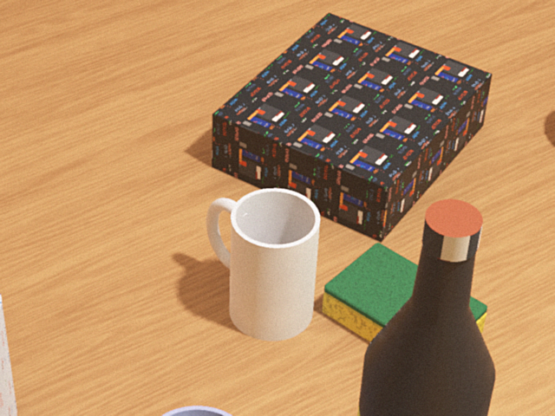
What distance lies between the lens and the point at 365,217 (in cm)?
112.0

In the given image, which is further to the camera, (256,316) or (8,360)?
(256,316)

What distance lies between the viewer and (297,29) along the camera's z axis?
1.36 meters

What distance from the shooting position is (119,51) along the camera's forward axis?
1.32 m

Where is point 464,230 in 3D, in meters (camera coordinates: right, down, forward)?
(0.096, 0.012, 0.691)

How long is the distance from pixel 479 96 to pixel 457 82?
0.083ft

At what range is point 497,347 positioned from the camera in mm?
1041

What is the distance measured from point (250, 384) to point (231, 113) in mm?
260

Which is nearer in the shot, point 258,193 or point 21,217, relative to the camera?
point 258,193

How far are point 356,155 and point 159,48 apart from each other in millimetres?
301

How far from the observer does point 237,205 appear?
100.6 centimetres

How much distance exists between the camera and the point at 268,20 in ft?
4.50

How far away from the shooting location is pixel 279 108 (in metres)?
1.16

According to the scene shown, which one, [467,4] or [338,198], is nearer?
[338,198]

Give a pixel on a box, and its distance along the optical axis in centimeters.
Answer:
(351, 123), 114.9 centimeters

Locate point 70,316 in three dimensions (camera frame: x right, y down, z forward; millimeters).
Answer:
(-161, 85, 1050)

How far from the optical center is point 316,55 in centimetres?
122.4

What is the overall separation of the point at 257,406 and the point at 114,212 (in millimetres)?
244
